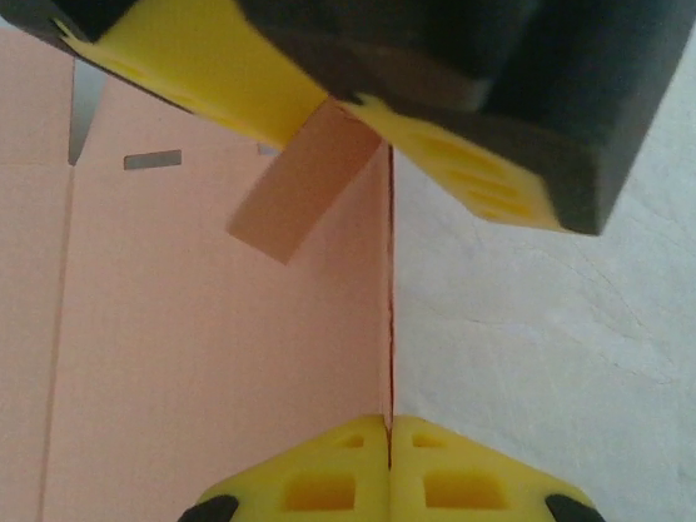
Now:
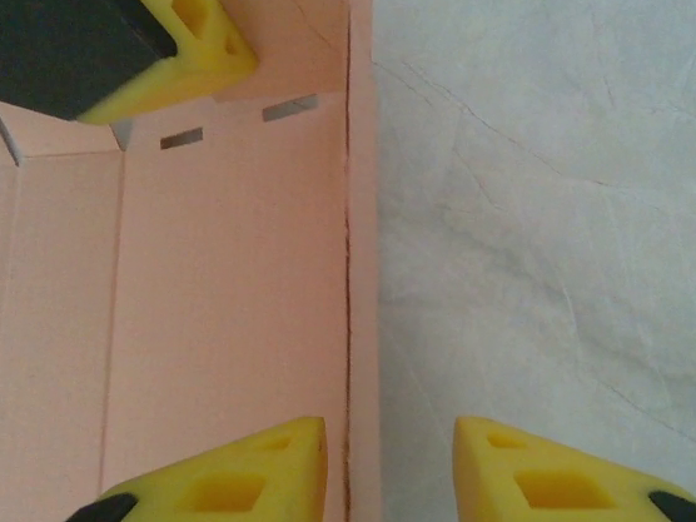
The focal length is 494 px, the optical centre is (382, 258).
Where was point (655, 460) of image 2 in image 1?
out of view
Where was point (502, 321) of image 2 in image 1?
hidden
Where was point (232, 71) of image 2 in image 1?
moved
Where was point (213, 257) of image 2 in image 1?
[89, 451]
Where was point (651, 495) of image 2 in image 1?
on the gripper
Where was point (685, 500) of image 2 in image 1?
on the gripper
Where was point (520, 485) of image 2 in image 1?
on the gripper
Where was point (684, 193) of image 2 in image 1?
[546, 323]
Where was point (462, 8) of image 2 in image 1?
hidden
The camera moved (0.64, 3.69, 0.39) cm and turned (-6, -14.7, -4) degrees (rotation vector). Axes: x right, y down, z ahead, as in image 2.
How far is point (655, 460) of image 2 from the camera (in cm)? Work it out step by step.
Same point in image 1: out of view, so can't triangulate
Depth by eye ≈ 16.2 cm
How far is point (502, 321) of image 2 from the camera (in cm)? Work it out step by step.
Same point in image 1: hidden, so can't triangulate
Depth by eye ≈ 17.0 cm
